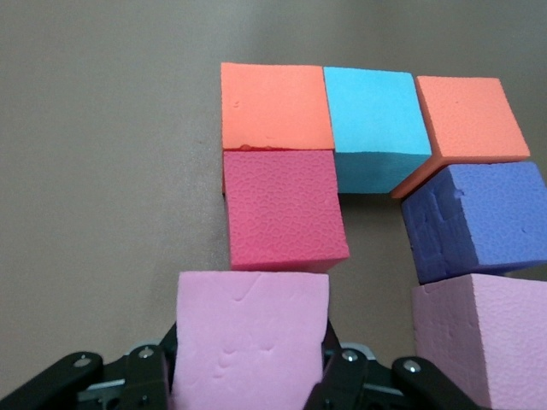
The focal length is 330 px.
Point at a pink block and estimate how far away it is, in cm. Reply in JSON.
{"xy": [251, 328], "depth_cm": 12.2}
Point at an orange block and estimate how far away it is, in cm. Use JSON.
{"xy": [472, 125], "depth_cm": 20.1}
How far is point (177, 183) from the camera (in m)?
0.23
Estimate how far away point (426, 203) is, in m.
0.21
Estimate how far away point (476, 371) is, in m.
0.16
